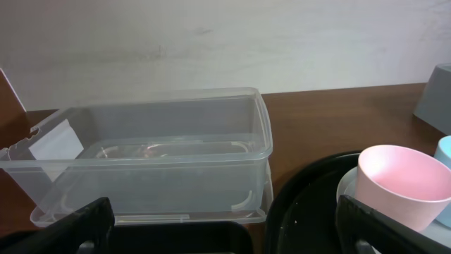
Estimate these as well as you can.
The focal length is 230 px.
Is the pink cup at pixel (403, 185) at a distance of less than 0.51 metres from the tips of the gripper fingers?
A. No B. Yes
B
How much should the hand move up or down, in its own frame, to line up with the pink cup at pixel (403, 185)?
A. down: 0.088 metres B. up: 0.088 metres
A
